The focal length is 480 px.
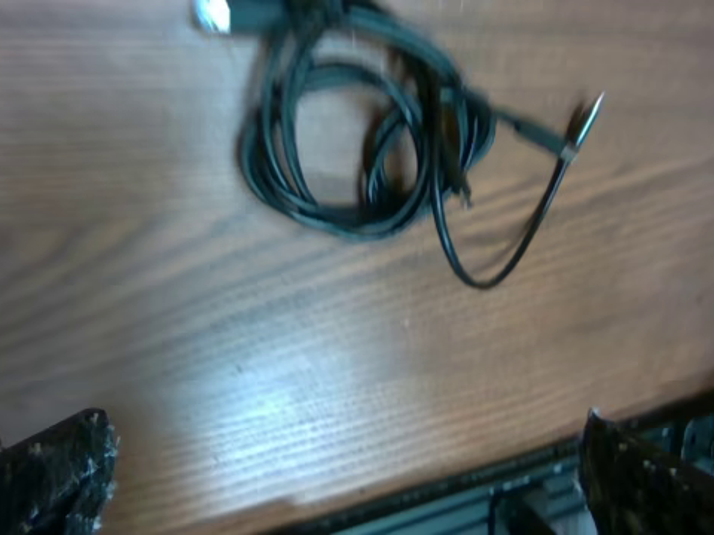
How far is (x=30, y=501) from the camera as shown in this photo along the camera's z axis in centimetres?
7.1

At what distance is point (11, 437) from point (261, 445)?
126 millimetres

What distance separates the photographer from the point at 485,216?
0.298m

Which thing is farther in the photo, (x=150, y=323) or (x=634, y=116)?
(x=634, y=116)

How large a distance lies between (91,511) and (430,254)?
23.1cm

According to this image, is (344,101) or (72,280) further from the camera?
(344,101)

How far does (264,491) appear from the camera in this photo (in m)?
0.293

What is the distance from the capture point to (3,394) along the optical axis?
0.231m

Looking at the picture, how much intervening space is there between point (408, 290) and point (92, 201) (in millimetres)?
175

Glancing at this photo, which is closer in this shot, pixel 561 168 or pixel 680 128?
pixel 561 168

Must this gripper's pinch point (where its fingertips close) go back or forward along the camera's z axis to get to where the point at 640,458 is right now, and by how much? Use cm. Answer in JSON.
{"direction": "back", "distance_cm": 1.9}

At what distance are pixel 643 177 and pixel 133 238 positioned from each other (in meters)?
0.327

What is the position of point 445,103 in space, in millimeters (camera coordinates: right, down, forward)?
(44, -82, 243)

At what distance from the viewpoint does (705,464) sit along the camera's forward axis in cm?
40.8

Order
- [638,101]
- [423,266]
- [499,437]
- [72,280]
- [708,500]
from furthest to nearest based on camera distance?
[499,437]
[638,101]
[423,266]
[72,280]
[708,500]

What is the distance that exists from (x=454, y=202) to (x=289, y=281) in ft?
0.356

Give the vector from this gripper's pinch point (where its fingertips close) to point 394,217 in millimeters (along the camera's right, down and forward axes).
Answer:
(21, -60, 156)

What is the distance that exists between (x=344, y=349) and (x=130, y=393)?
0.388 ft

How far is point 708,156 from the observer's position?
35.0cm

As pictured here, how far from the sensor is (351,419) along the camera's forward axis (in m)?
0.301

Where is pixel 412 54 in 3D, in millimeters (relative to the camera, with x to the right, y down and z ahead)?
(28, -108, 245)

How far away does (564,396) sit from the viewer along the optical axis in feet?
1.185

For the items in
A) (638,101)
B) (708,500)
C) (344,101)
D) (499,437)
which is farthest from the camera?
(499,437)

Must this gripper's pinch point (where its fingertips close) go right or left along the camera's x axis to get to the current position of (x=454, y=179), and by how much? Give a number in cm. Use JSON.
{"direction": "right", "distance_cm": 4.9}

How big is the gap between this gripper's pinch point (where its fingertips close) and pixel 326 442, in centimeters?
21.8

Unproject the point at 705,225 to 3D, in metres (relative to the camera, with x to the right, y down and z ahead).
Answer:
(0.266, -0.032, 0.367)

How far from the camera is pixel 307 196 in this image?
237 millimetres
